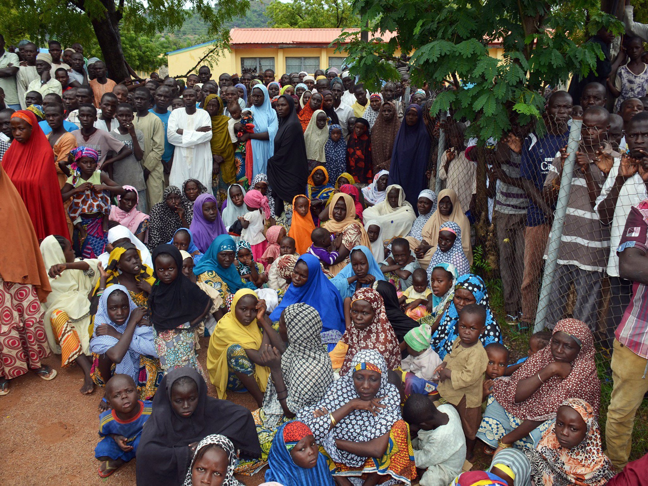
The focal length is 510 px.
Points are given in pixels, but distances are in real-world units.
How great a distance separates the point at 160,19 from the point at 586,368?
43.6 ft

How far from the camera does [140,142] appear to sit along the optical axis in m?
7.53

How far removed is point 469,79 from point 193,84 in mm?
8011

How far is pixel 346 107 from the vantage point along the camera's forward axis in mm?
9844

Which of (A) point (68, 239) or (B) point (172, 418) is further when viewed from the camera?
(A) point (68, 239)

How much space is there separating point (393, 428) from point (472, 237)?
12.2 feet

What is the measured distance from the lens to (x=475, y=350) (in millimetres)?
3947

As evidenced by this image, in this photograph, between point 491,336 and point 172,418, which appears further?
point 491,336

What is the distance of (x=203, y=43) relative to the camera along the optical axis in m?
30.4

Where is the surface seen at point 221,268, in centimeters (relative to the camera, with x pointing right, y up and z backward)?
(-116, -29, -579)

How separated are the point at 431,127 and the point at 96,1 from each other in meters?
8.52

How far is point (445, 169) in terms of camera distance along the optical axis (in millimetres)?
6773

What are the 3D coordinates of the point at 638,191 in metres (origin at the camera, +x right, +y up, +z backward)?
(2.35, 0.38, -3.82)

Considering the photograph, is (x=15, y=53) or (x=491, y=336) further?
(x=15, y=53)

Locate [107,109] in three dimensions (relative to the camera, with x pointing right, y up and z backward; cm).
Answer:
(-307, 189, -724)

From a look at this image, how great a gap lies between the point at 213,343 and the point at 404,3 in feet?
13.0

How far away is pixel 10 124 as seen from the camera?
5.95 m

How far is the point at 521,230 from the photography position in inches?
218

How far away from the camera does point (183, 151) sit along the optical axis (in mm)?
7918

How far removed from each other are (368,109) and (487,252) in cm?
436

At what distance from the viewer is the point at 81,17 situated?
11953 mm

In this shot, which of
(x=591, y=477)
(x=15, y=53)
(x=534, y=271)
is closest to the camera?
(x=591, y=477)

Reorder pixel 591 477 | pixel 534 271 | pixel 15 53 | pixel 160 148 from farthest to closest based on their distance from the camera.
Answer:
pixel 15 53, pixel 160 148, pixel 534 271, pixel 591 477
